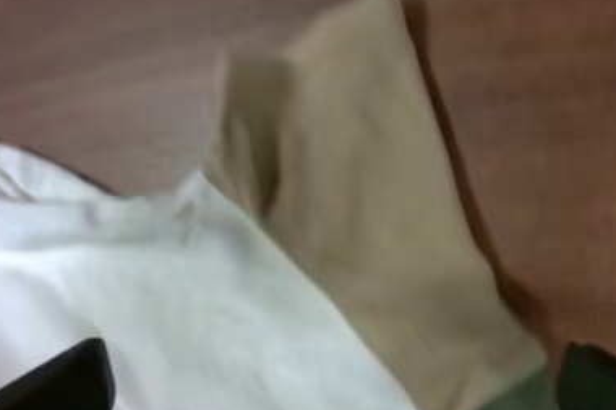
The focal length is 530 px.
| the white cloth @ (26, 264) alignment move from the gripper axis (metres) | left by 0.159 and down by 0.075 |
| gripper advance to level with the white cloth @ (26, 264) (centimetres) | 14.2 |
